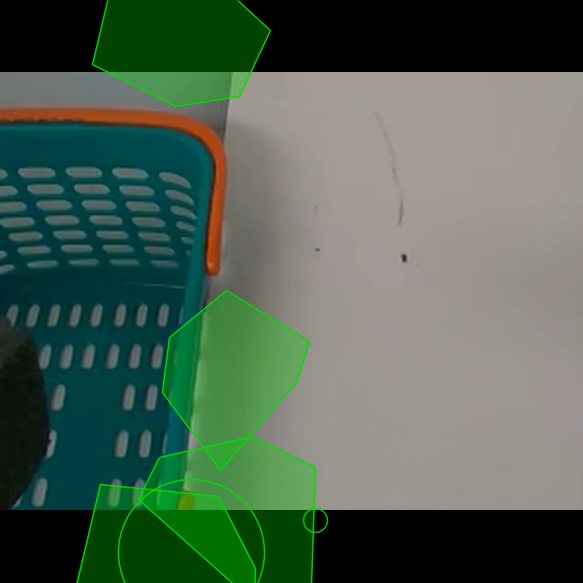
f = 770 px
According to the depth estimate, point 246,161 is 0.545 m from the camera.
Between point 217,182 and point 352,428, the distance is 0.167 m.
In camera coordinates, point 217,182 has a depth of 0.465 m.
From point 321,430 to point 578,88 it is 0.321 m.
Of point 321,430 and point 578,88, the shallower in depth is point 321,430.
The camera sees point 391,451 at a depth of 0.443 m.
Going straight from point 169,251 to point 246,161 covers 0.116 m.
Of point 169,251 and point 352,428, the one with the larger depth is point 169,251.
